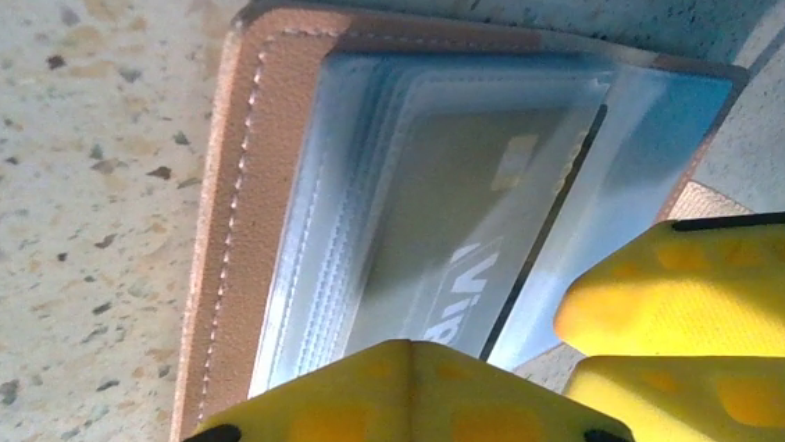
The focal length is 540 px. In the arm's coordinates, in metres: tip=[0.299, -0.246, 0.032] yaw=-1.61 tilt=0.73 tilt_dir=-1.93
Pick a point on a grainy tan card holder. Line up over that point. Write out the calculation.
Grainy tan card holder: at (278, 46)
Going straight down, the gripper lands at: (374, 331)
Gap right in the picture ≈ -0.006 m
Gap up in the picture ≈ 0.056 m
Picture right, in the arm's axes = (cos(yaw), sin(yaw)) = (cos(-1.61), sin(-1.61)) = (-0.039, -0.999)
Picture up, in the arm's axes = (-sin(yaw), cos(yaw)) = (0.999, -0.039)
Move = gap right * picture right + gap up * picture up = -0.006 * (-0.039, -0.999) + 0.056 * (0.999, -0.039) = (0.056, 0.004) m
Target = tip + move = (0.299, -0.246) + (0.056, 0.004) = (0.355, -0.242) m
Distance to move = sqrt(0.056^2 + 0.004^2) = 0.056 m
Lined up before the move (within 0.02 m)? 0.056 >= 0.02, so no
